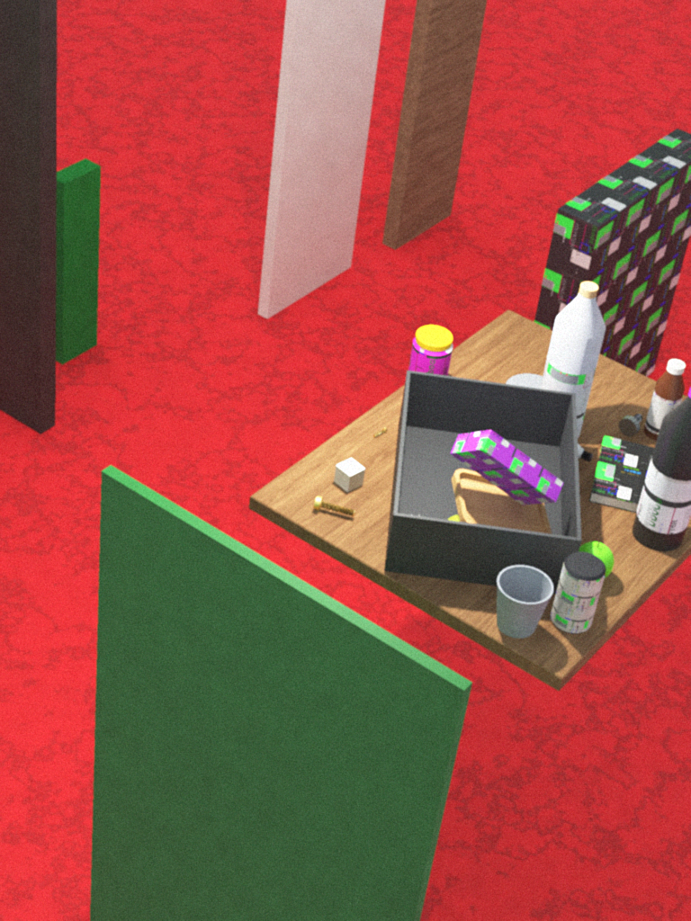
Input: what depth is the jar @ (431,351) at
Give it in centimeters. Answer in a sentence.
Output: The distance between the lens and the jar @ (431,351) is 309 cm.
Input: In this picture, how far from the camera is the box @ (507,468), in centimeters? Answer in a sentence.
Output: The z-distance from the camera to the box @ (507,468) is 275 cm.
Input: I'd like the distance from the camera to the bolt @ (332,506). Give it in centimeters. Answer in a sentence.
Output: The photo places the bolt @ (332,506) at a depth of 287 cm.
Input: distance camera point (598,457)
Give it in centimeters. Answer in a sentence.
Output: The camera is separated from point (598,457) by 308 cm.
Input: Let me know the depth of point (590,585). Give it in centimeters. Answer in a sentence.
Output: The distance from the camera to point (590,585) is 265 cm.
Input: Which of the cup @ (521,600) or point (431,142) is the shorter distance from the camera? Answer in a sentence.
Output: When the cup @ (521,600) and point (431,142) are compared by distance to the camera, the closer is the cup @ (521,600).
